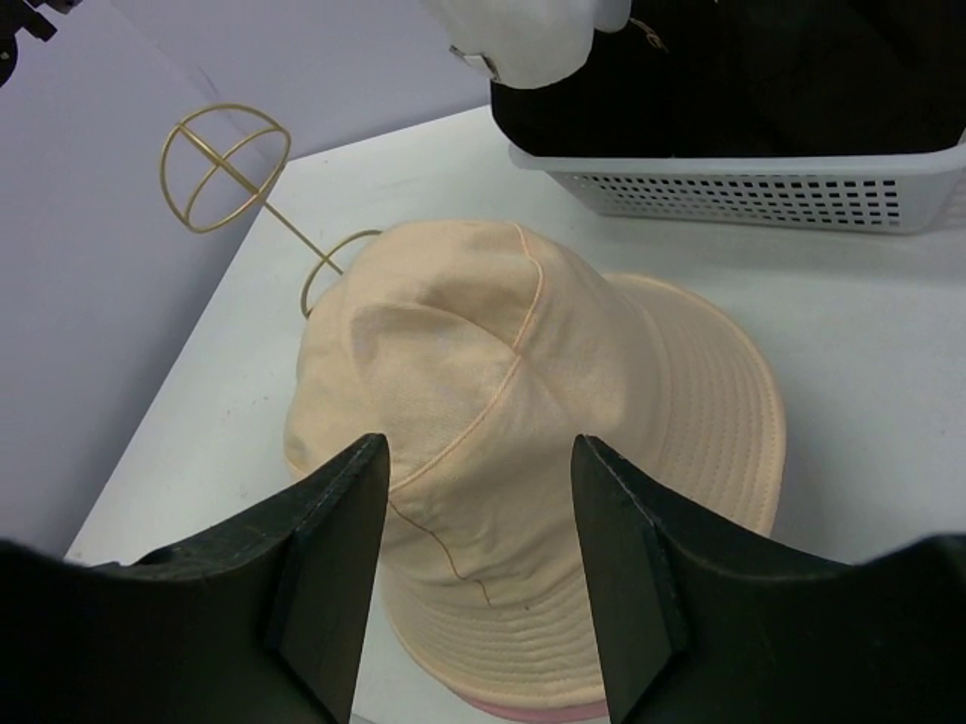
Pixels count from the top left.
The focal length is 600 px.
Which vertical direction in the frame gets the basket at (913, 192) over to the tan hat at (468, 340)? down
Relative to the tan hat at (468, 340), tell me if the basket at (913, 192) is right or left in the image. right
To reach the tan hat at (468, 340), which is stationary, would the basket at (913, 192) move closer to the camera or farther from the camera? closer
